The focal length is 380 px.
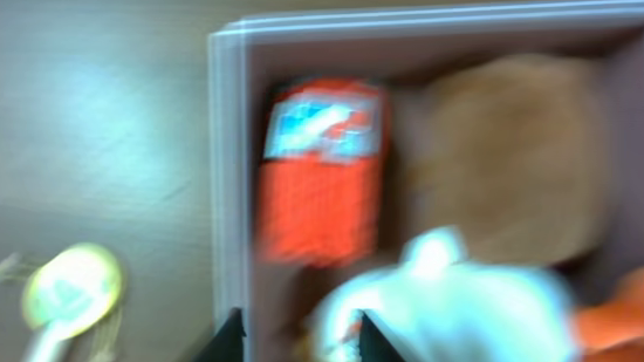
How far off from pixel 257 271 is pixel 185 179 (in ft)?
0.247

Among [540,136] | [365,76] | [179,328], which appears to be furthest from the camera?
[179,328]

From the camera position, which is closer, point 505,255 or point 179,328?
point 505,255

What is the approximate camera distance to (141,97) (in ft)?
0.814

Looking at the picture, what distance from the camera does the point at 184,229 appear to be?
0.241 meters

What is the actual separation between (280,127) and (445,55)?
87 millimetres

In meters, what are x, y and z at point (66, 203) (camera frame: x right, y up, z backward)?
(-0.169, -0.015, -0.242)

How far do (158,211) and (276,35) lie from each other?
0.469 feet

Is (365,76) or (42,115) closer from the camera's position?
(365,76)

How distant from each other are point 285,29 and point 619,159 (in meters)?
0.166

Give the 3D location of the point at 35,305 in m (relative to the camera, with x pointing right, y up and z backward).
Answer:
(-0.183, -0.079, -0.230)

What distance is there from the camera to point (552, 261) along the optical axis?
0.552ft

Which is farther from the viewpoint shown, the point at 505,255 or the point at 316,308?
the point at 316,308

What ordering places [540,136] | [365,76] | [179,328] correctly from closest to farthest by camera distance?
[540,136] → [365,76] → [179,328]

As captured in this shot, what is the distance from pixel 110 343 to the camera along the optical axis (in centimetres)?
23.4

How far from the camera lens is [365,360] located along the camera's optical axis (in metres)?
0.082

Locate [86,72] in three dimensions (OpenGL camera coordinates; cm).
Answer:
(-15.9, 7.4, -24.9)

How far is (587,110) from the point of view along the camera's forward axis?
7.03 inches

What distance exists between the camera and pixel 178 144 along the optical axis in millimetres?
246

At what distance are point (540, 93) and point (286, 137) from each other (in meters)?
0.112

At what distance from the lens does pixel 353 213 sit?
0.584 feet

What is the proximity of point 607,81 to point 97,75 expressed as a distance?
0.968 feet

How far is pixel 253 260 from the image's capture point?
0.239 metres
